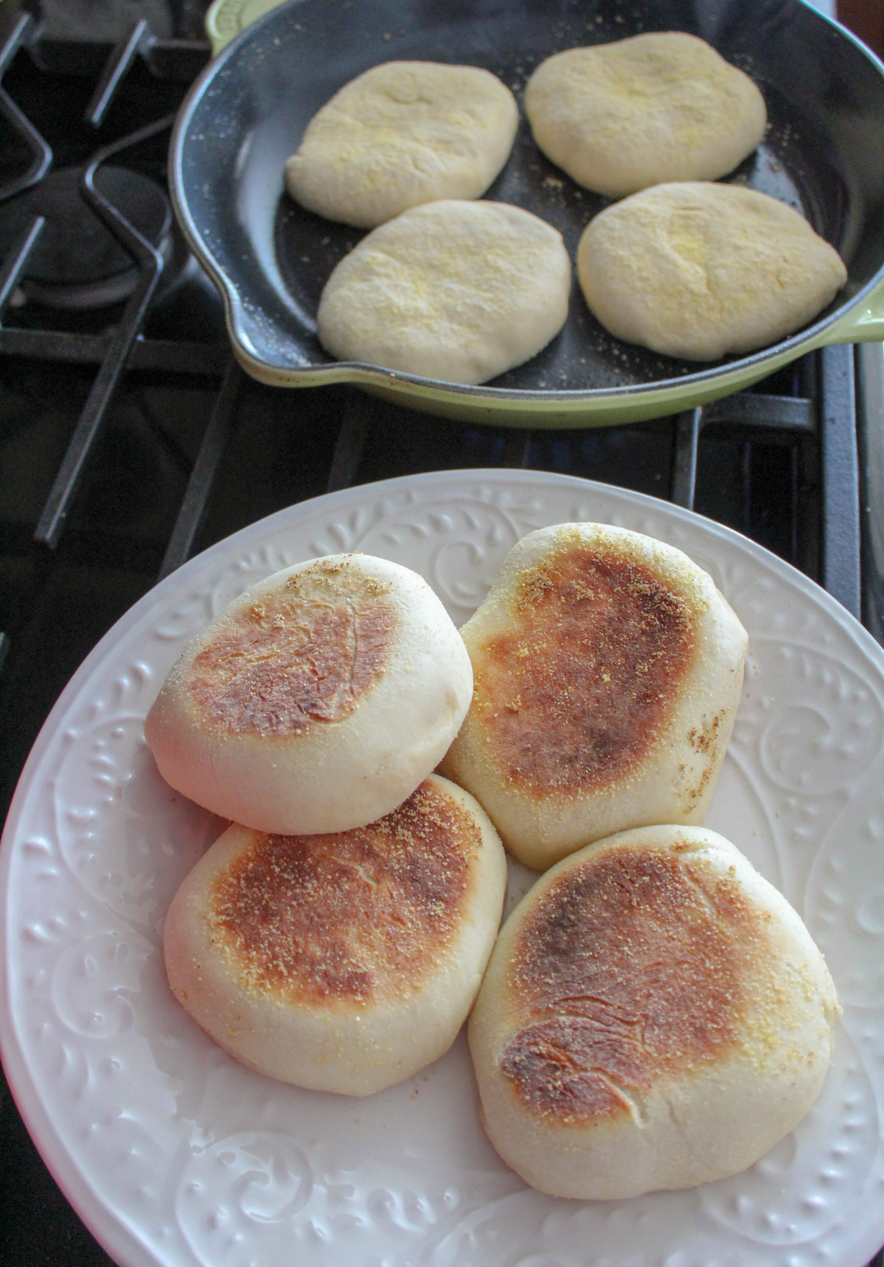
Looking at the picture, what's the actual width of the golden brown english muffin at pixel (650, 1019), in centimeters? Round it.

9cm

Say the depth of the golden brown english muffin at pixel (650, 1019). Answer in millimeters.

310mm

